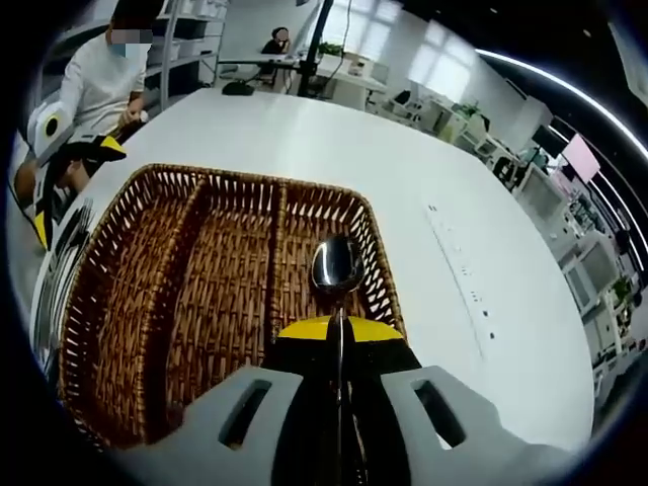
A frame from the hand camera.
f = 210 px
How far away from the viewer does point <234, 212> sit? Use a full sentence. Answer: In this image, the depth of point <234, 212> is roughly 206 millimeters.
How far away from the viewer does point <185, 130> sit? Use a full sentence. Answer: In this image, the depth of point <185, 130> is roughly 312 millimeters.
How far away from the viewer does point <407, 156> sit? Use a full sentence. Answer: In this image, the depth of point <407, 156> is roughly 471 millimeters.
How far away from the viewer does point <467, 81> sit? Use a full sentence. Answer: In this image, the depth of point <467, 81> is roughly 3061 millimeters.
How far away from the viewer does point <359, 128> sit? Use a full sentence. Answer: In this image, the depth of point <359, 128> is roughly 517 millimeters.
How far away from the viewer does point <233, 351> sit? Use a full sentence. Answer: In this image, the depth of point <233, 351> is roughly 120 millimeters.
